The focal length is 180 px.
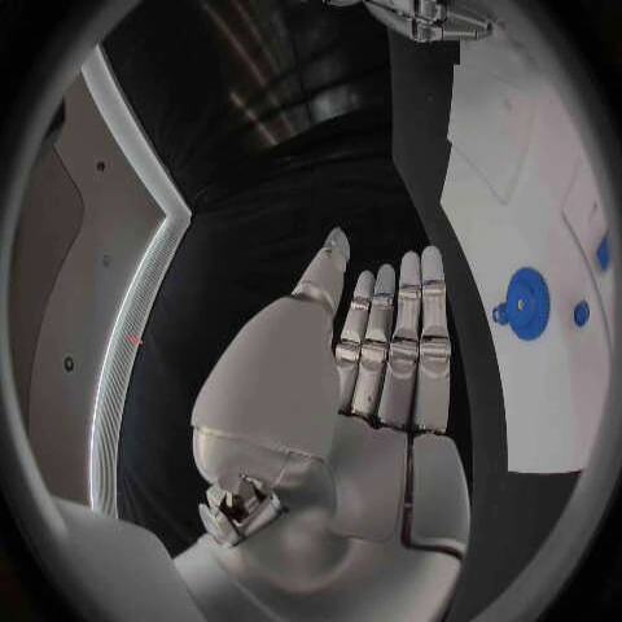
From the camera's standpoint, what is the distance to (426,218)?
1.106 ft

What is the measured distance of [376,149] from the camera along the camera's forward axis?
96.6 cm

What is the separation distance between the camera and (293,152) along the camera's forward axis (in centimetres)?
113.9

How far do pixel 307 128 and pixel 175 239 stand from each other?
4.601ft

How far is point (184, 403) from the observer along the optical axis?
0.721 meters

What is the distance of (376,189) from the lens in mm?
893

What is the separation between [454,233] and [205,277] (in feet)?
4.046

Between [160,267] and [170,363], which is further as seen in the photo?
[160,267]

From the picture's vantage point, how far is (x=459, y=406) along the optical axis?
37.8 cm

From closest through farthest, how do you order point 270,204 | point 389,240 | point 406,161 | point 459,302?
point 459,302 < point 406,161 < point 389,240 < point 270,204

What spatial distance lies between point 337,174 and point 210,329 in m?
1.101

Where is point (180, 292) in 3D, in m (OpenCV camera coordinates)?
(-0.955, -0.114, 1.061)

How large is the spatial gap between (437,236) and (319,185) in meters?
0.931

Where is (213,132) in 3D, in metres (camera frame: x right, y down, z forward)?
(-0.778, -1.123, 0.970)

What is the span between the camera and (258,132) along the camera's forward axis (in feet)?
3.337

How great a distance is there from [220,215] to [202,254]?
34.0 cm

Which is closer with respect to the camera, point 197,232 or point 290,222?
point 290,222

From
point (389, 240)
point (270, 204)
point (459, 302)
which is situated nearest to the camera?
point (459, 302)

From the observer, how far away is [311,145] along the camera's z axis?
1097 millimetres

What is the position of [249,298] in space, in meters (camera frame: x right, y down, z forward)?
(-0.313, -0.053, 0.836)

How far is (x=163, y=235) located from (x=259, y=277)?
4.011ft

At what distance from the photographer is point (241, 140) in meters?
1.053

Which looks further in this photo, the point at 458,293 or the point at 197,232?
the point at 197,232
